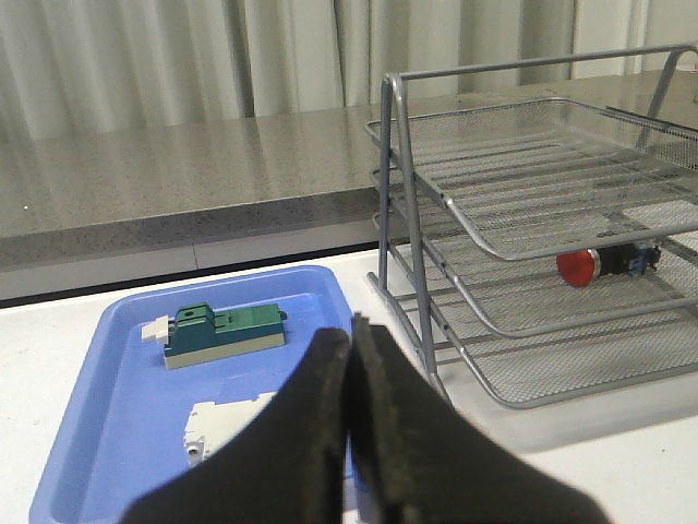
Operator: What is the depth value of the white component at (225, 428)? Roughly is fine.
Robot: 40 cm.
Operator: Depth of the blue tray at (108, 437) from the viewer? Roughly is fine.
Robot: 45 cm.
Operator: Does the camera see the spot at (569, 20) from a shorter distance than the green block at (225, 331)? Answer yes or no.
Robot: No.
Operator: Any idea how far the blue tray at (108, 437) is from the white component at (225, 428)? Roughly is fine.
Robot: 12 cm.
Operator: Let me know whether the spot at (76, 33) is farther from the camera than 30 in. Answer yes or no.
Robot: Yes.
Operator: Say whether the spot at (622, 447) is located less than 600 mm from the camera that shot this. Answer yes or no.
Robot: Yes.
